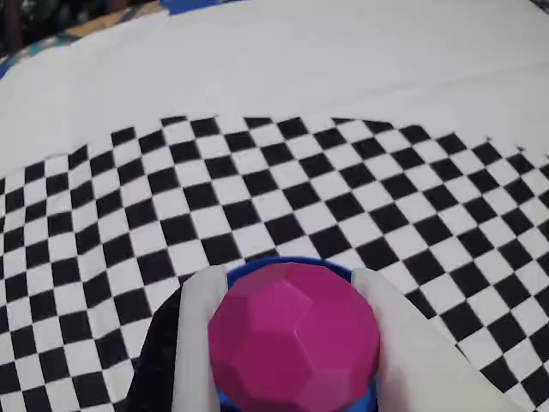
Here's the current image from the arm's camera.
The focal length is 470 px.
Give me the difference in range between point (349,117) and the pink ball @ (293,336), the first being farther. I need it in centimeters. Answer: 27.2 cm.
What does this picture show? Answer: A gripper is around a pink, faceted, ball-like object with a round blue item behind it, above a white cloth with a black-and-white checked pattern.
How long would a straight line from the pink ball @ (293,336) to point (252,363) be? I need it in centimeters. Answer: 0.9 cm.
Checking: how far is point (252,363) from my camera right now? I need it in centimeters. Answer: 7.6 cm.
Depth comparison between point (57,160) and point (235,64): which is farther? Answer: Point (235,64).
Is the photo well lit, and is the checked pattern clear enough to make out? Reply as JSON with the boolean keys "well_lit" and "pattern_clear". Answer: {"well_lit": true, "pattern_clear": true}
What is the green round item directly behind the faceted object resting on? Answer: The round item behind the faceted object is blue, not green, and it appears to be on the checked cloth.
